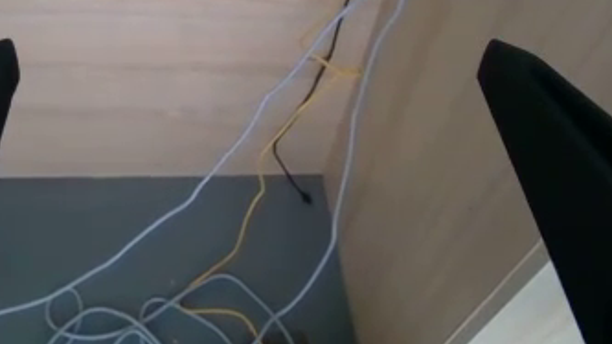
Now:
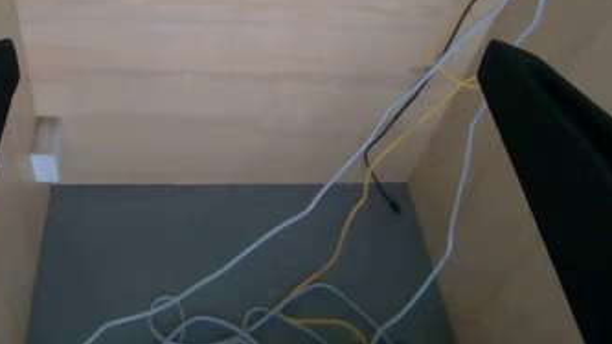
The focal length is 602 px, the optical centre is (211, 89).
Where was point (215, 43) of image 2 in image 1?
[99, 33]
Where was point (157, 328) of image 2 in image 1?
[52, 318]
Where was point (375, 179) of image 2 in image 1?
[285, 171]
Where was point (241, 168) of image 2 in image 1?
[151, 160]
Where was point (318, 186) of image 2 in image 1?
[232, 179]
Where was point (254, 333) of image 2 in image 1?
[149, 323]
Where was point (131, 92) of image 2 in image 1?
[25, 83]
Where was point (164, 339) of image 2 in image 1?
[58, 329]
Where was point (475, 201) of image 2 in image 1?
[365, 192]
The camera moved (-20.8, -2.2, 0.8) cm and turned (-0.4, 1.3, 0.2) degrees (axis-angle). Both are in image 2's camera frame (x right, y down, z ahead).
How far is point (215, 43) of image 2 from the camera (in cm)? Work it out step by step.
In image 1: (99, 33)
Lens distortion: small
Corrected for the turn = (99, 33) rotated by (0.4, -1.3, -0.2) degrees = (85, 29)
Disparity in x = 85 − 215 = -130 px
Pixels from centre = 85 − 211 = -126 px
Depth = (focal length × move right − pixels from centre × move ahead) / disparity = (602 × (-20.8) − (-126) × 0.8) / (-130) = (-12521.6 − (-100.8)) / (-130) = -12420.8 / (-130) = 95.5 cm
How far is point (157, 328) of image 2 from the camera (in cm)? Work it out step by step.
In image 1: (52, 318)
Lens distortion: small
Corrected for the turn = (52, 318) rotated by (0.4, -1.3, -0.2) degrees = (39, 315)
Disparity in x = 39 − 157 = -118 px
Pixels from centre = 39 − 211 = -172 px
Depth = (focal length × move right − pixels from centre × move ahead) / disparity = (602 × (-20.8) − (-172) × 0.8) / (-118) = (-12521.6 − (-137.6)) / (-118) = -12384 / (-118) = 104.9 cm
